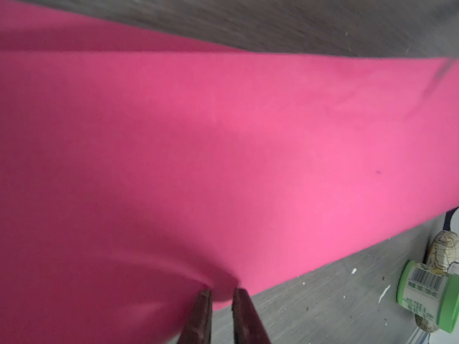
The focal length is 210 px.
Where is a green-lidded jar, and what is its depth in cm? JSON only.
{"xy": [431, 291], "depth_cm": 26.6}
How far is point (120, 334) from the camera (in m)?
0.077
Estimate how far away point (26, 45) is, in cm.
5.2
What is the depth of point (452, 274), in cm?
26.8
